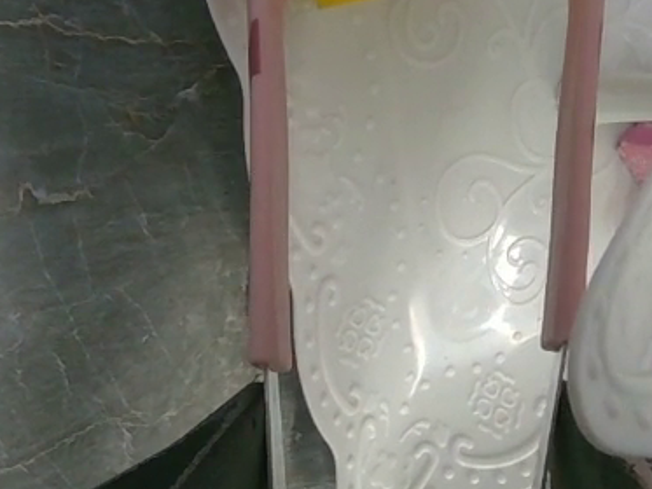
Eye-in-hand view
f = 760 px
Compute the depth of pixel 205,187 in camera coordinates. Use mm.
214 mm from the camera.
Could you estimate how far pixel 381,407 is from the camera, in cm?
I'd say 23.1 cm.
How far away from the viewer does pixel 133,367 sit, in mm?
That's 216 mm.
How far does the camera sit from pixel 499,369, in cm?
The depth is 25.0 cm.
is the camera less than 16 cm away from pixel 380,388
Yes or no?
no
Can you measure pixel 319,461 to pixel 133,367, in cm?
About 6.9 cm, straight-line.
